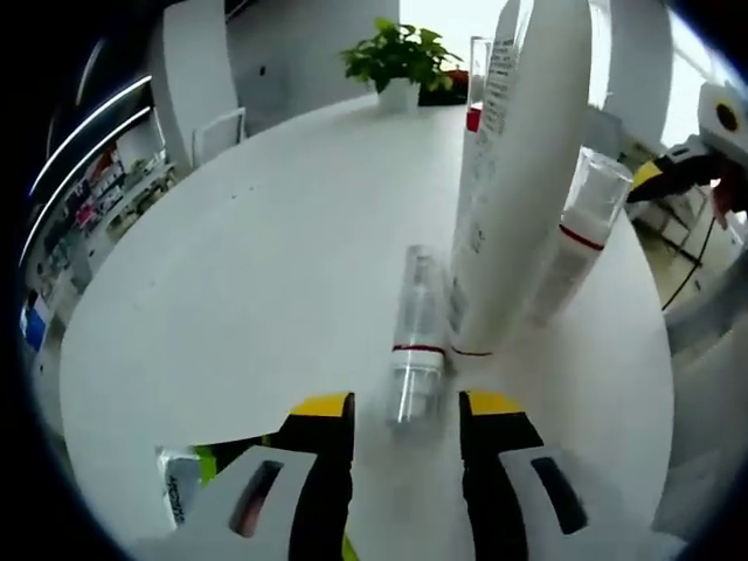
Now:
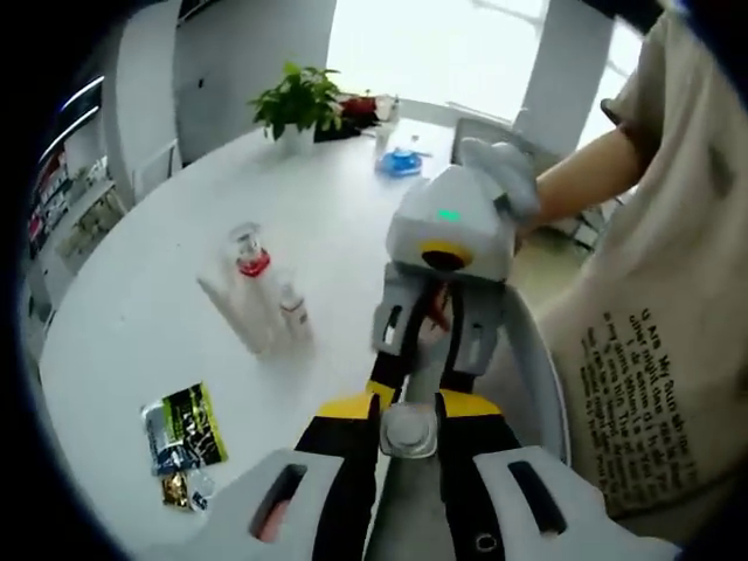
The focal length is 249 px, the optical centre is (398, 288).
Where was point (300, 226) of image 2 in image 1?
[454, 167]
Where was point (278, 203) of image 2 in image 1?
[406, 147]
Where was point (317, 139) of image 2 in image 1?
[421, 103]
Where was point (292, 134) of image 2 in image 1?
[399, 88]
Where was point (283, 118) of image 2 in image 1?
[384, 73]
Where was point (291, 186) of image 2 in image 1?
[414, 134]
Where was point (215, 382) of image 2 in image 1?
hidden
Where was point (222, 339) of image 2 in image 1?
[349, 332]
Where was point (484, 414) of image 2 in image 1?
on the gripper
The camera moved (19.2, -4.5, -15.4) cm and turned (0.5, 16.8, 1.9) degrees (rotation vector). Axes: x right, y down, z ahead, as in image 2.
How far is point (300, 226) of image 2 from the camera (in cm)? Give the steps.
Same point in image 1: (454, 167)
Lens distortion: too large to triangulate
Depth ≈ 50.3 cm
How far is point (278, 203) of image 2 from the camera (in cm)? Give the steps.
Same point in image 1: (406, 147)
Lens distortion: too large to triangulate
Depth ≈ 55.5 cm
